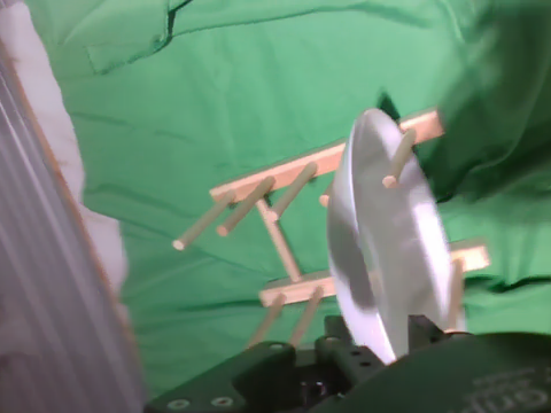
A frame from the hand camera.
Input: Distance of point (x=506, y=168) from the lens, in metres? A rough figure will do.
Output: 0.38m
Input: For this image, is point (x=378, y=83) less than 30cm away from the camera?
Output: nope
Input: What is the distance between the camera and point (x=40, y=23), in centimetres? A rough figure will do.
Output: 47cm
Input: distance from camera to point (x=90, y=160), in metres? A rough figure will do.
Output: 0.53m
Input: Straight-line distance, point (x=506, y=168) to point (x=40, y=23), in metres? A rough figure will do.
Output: 0.41m
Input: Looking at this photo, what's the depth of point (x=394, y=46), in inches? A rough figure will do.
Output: 15in
